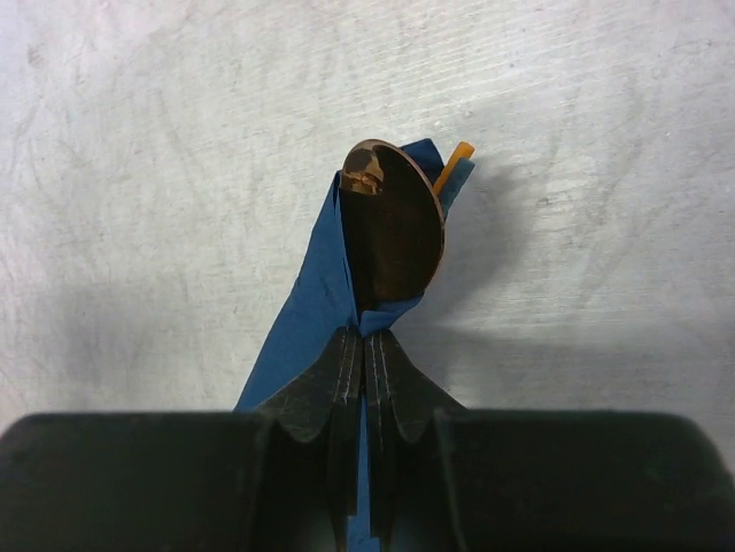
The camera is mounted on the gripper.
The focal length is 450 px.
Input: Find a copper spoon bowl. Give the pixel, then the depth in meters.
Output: [393, 228], 0.130 m
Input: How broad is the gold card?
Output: I can't tell, because I don't see any gold card.
